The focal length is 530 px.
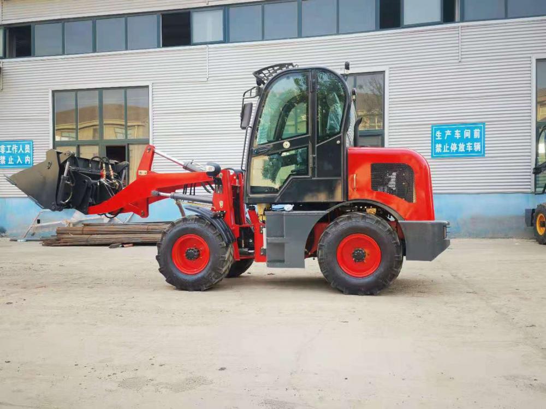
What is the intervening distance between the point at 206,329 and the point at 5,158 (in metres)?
17.1

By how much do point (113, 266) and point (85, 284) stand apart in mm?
2255

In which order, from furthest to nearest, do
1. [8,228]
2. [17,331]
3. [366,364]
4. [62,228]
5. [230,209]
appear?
[8,228] → [62,228] → [230,209] → [17,331] → [366,364]

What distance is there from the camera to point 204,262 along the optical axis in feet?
24.8

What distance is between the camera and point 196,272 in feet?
24.8

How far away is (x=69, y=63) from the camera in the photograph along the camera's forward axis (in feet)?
63.2

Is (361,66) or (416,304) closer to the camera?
(416,304)

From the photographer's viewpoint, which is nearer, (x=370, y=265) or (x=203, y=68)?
(x=370, y=265)

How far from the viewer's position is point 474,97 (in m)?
16.2

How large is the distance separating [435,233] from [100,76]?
15426 mm

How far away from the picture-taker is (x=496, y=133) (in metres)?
16.1

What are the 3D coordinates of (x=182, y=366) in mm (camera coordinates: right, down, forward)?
(-722, 1286, 4227)

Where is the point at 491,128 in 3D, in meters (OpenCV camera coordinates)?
(6.61, -2.31, 16.12)

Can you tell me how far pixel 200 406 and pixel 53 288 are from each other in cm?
533

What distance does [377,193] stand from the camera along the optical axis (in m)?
7.09

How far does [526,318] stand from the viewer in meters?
5.72

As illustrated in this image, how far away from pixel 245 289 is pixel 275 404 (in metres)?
4.24

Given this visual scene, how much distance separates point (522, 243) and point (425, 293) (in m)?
8.98

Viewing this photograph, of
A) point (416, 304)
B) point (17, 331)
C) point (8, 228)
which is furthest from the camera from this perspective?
point (8, 228)

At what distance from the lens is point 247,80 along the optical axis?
1791 centimetres

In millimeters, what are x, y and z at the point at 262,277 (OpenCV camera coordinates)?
(-177, 1223, 8859)

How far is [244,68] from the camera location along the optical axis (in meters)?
17.9
